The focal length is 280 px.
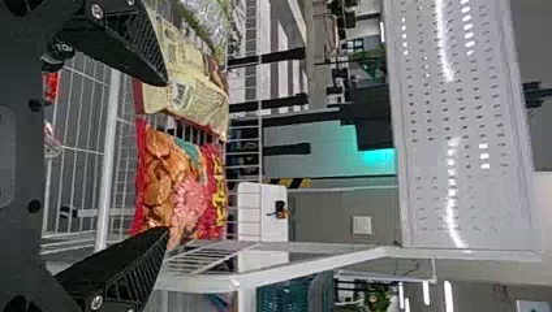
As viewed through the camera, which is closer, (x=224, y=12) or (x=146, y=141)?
(x=146, y=141)

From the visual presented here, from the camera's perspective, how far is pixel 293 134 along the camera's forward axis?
2.241 metres

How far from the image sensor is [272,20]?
4091mm

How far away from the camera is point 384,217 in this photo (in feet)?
6.454

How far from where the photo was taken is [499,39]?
454mm

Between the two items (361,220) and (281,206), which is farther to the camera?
(361,220)

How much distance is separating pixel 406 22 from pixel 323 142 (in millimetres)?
1676

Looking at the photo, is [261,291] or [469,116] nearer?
[469,116]

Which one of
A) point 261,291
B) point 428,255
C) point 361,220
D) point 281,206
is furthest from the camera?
point 361,220

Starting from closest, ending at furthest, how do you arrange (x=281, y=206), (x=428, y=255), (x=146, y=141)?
(x=146, y=141)
(x=428, y=255)
(x=281, y=206)

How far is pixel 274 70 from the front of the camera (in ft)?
13.440

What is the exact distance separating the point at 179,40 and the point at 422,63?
39.6cm

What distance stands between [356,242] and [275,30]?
342.3 cm

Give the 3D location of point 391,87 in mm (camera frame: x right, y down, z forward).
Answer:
(195, -118, 495)

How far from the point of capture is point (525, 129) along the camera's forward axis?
0.420 meters

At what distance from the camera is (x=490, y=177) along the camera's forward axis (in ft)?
1.405

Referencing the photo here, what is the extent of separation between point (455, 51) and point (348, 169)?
1660 millimetres

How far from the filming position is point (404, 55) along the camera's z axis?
0.494m

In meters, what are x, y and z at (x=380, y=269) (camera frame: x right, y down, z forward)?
(0.690, 0.790, 1.930)

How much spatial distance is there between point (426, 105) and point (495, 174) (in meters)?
0.147

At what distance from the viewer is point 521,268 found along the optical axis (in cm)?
169.0

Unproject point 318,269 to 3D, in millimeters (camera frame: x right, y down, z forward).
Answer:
(47, 142, 348)

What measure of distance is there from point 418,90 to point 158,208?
443mm
